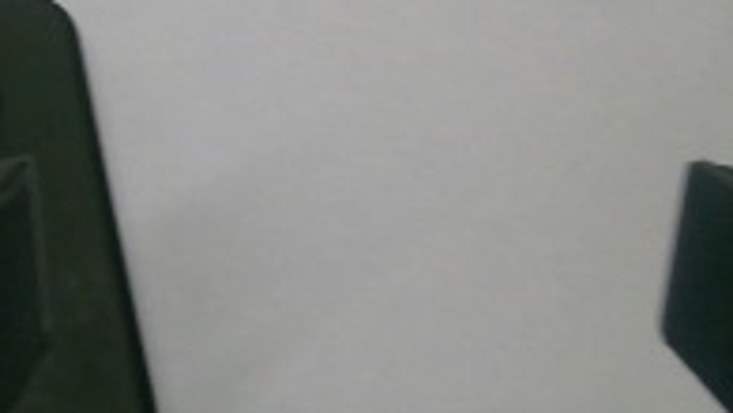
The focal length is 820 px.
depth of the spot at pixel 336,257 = 20.0 centimetres
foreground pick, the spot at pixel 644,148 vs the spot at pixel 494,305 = the spot at pixel 494,305
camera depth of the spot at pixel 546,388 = 20.4 centimetres
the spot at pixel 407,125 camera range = 22.9 centimetres
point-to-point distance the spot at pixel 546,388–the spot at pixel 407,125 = 7.8 centimetres
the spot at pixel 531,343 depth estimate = 20.9 centimetres
